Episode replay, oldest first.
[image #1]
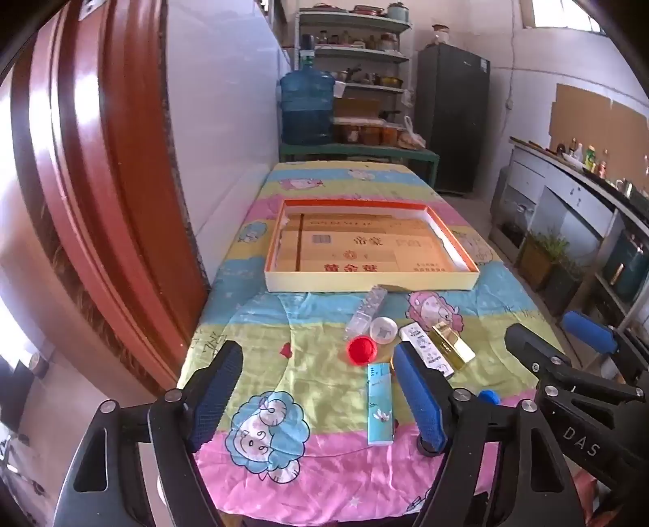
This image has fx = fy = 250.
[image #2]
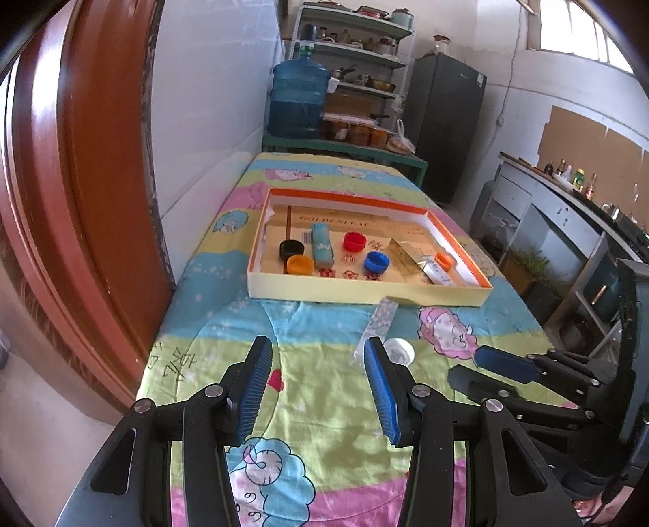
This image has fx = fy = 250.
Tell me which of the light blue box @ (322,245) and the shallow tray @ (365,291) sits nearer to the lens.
The shallow tray.
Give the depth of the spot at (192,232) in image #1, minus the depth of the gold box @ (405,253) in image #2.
-4.7 cm.
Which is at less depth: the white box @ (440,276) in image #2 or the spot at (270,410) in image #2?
The spot at (270,410) in image #2.
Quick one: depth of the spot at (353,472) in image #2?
Approximately 13.2 cm.
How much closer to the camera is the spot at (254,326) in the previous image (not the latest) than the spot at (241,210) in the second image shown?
11.3 cm.
